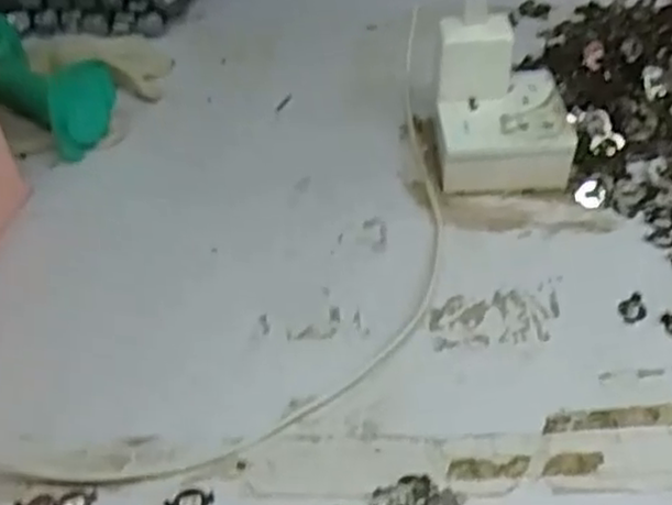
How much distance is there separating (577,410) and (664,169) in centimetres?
21.1

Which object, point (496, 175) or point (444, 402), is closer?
point (444, 402)

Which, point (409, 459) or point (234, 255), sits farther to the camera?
point (234, 255)

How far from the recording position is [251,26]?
0.714 metres

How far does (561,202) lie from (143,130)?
317 millimetres

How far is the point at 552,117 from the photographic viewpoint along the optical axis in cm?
53.4

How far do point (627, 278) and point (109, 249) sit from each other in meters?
0.324

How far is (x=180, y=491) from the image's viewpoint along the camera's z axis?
0.390 metres

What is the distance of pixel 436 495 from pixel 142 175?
1.046ft

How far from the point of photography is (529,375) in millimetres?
433

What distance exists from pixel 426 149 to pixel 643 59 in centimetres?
20.4

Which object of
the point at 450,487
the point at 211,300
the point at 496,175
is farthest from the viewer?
the point at 496,175

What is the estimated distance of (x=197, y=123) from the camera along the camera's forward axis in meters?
0.624

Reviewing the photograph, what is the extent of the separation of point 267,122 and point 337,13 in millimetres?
157

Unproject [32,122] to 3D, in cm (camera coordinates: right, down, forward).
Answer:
(-23.3, -9.9, 61.6)

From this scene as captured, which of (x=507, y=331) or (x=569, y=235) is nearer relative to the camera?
(x=507, y=331)

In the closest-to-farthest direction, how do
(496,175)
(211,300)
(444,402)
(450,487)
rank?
1. (450,487)
2. (444,402)
3. (211,300)
4. (496,175)

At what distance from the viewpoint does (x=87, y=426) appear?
41.5 cm

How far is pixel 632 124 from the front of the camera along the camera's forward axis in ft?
1.897

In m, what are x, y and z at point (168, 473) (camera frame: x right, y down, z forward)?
(-0.084, 0.111, 0.399)

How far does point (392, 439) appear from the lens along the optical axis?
1.332 feet

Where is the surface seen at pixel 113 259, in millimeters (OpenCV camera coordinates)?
(-139, 4, 500)

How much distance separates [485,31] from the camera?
525 mm
